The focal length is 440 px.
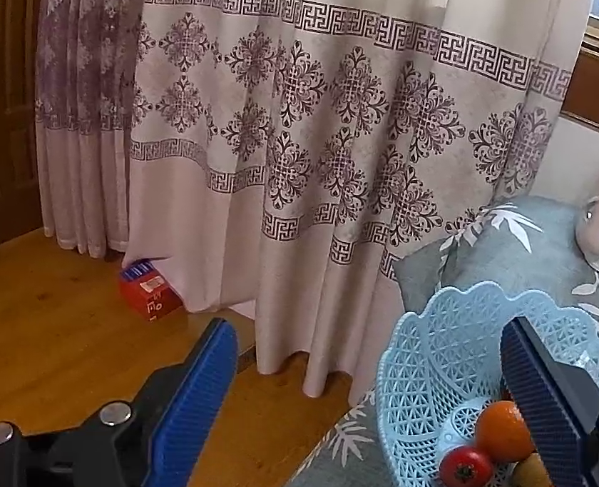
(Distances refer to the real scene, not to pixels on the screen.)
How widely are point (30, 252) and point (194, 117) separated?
90.2 cm

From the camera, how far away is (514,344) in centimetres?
10.1

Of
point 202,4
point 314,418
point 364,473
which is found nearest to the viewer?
point 364,473

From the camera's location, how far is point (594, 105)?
544mm

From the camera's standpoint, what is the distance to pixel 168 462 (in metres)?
0.074

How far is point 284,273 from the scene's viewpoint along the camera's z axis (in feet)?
3.046

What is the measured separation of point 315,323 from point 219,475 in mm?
435

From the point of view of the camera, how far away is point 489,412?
221mm

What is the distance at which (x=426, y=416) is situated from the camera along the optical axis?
24.2 cm

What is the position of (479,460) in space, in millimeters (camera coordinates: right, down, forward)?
(91, 118, 199)

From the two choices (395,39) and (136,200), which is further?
(136,200)

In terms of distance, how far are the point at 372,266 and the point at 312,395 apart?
0.425 metres

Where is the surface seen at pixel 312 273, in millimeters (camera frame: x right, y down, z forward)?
(28, 65, 946)

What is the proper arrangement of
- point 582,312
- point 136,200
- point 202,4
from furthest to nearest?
point 136,200 → point 202,4 → point 582,312

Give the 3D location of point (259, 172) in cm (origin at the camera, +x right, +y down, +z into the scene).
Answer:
(-9.5, -16.3, 100.7)

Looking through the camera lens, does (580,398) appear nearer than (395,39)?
Yes

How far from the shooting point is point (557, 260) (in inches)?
16.26

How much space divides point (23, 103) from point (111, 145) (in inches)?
18.22

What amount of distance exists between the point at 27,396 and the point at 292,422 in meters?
0.719

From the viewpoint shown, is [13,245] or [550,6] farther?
[13,245]

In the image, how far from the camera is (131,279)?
127.0 centimetres

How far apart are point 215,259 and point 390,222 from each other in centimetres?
50.6

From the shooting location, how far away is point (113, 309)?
1267mm
